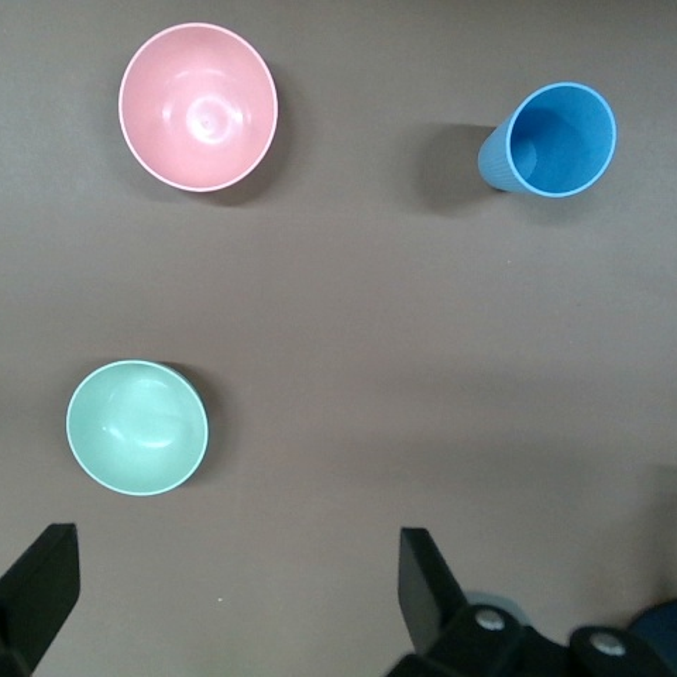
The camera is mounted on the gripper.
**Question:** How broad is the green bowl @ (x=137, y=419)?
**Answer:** About 13.4 cm.

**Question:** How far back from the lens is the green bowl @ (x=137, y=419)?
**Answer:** The depth is 56.3 cm.

